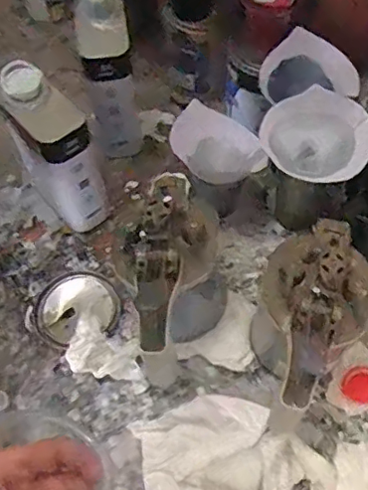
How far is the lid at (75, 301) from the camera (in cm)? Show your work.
Endpoints: (34, 326), (117, 293)
Physical size ≈ 10.6 cm
Apparent size = √((117 - 34)² + (326 - 293)²) = 89 px
Focal length ≈ 570 px
Distance from the camera = focal length × physical size / apparent size = 570 × 10.6 / 89 = 67.9 cm
